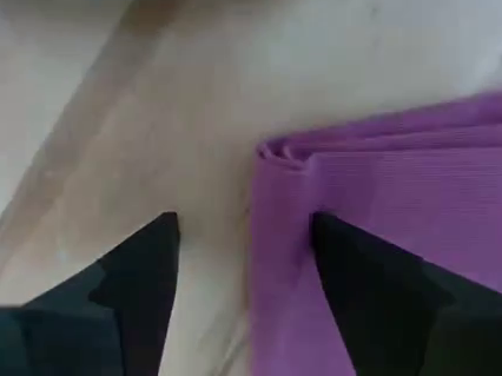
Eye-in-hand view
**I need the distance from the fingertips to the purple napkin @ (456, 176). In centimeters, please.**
Close to 6.1 cm.

